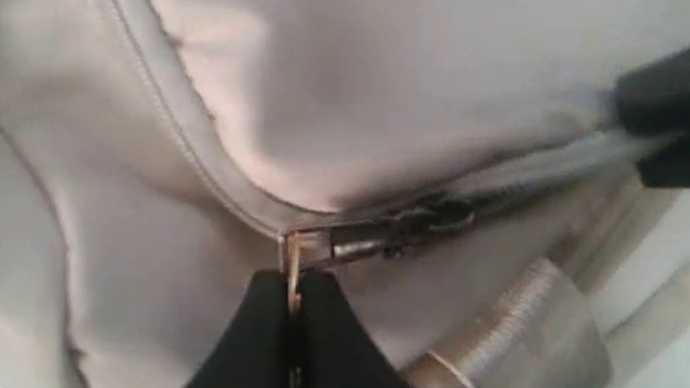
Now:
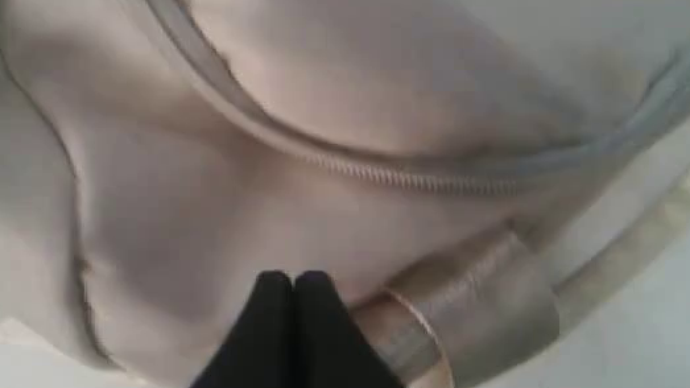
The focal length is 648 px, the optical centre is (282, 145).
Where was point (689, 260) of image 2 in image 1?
out of view
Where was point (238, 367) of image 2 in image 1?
on the gripper
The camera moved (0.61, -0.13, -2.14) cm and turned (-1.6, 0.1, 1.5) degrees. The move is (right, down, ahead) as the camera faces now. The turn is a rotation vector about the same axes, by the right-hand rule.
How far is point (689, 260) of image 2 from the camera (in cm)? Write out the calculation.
Same point in image 1: out of view, so can't triangulate
Depth by eye ~ 33.9 cm
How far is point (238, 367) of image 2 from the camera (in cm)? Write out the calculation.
Same point in image 1: it moves with the camera, so can't triangulate
Depth by eye ~ 8.3 cm
